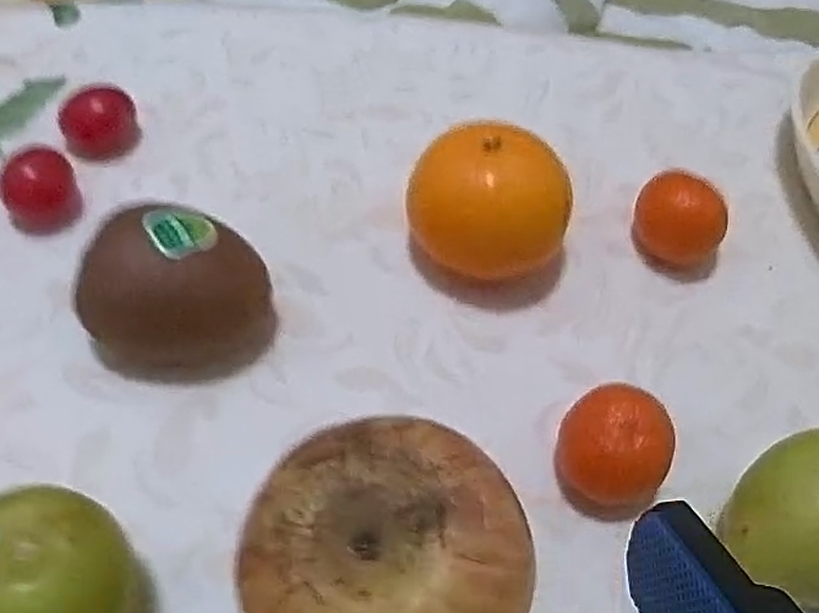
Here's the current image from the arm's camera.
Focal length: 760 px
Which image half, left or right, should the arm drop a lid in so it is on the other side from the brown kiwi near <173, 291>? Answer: Right
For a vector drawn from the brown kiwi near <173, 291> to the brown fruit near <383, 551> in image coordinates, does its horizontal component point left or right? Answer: Right
